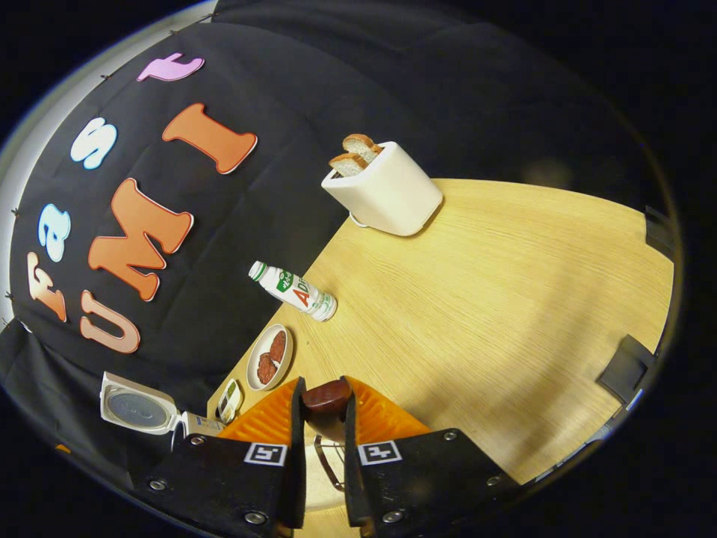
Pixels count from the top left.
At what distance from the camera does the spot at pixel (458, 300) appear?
28.8 cm.

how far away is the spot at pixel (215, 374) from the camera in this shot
79.5 cm.

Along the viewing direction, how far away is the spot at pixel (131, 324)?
54.5 cm.

